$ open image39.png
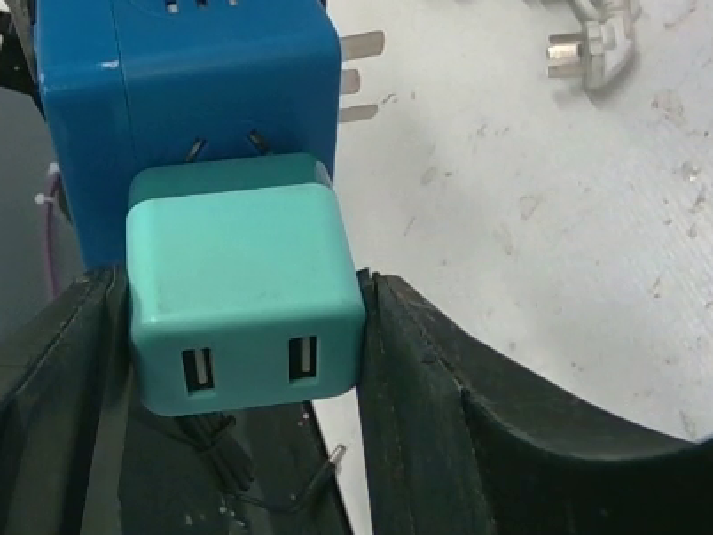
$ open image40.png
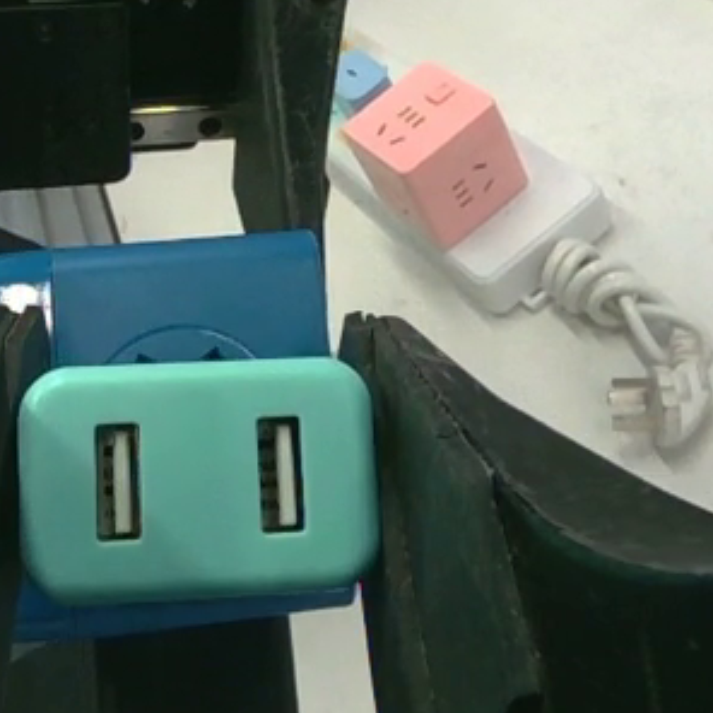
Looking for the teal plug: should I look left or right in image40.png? left
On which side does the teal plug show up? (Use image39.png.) left
